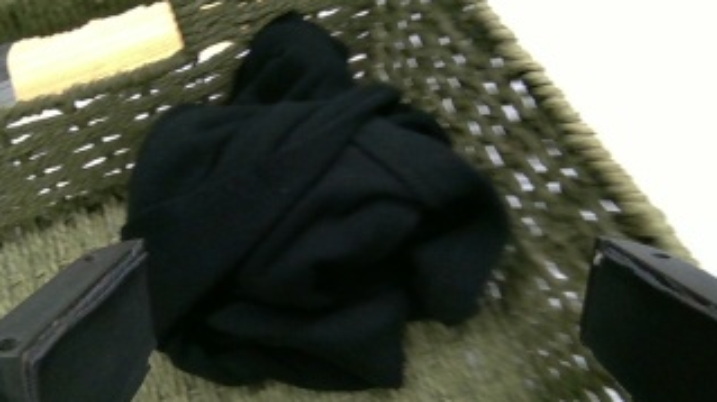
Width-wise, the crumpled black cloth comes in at 12cm.
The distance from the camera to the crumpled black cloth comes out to 14cm.
